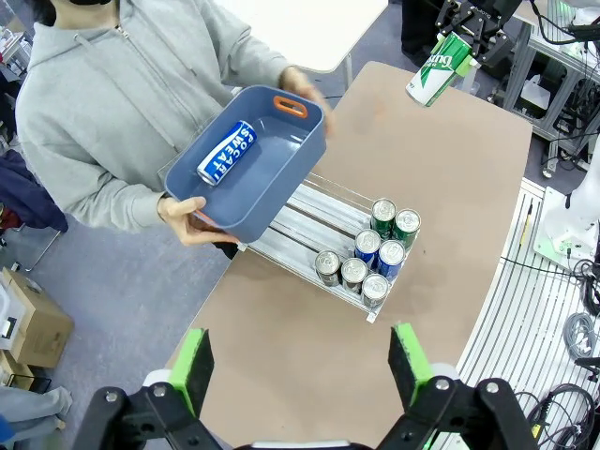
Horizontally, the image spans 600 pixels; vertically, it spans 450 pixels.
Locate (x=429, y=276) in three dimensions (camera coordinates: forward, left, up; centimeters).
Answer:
(74.8, -30.1, -11.5)

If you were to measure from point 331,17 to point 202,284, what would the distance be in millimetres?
1471

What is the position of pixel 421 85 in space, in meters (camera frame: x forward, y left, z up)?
(0.477, -0.189, 0.222)

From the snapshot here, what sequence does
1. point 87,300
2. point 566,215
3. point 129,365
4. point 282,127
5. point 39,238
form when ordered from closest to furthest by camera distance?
point 282,127 < point 566,215 < point 129,365 < point 87,300 < point 39,238

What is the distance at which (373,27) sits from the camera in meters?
2.461

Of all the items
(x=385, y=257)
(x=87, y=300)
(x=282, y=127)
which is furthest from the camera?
(x=87, y=300)

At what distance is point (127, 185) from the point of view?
62.3 centimetres

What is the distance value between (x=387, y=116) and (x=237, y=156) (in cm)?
50.9

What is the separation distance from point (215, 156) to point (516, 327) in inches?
34.83

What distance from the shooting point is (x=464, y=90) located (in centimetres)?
182.0

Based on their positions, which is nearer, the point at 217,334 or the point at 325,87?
the point at 217,334

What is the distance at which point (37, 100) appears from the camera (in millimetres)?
437

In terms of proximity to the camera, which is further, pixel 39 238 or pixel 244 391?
pixel 39 238

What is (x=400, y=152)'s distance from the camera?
2.908ft

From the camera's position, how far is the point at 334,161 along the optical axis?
90.3cm

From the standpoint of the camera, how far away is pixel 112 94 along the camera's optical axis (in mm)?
518

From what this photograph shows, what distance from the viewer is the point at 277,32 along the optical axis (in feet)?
3.927

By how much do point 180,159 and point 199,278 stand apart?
4.325ft

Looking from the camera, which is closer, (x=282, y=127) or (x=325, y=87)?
(x=282, y=127)

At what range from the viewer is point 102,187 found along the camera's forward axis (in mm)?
605

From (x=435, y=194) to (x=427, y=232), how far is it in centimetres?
11.1

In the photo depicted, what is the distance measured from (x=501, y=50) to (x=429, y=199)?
48.3cm

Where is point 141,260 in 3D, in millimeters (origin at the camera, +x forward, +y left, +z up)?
(1890, 976, -202)
